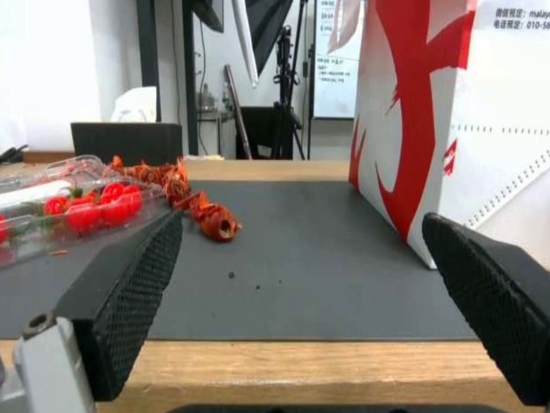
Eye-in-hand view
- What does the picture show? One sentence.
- A gripper faces a wooden table with a grey mat, a white and red bag, a clear container of red items and some reddish-orange objects, with studio gear behind.
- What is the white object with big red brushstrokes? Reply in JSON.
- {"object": "bag"}
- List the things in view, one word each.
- Gripper, table, mat, bag, container, tripod, whiteboard
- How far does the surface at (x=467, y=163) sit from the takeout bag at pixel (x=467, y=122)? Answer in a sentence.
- The actual distance between the takeout bag at pixel (x=467, y=122) and the surface at (x=467, y=163) is close to 2.6 cm.
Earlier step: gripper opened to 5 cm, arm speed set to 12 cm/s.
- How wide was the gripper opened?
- The gripper was opened to 5 cm.
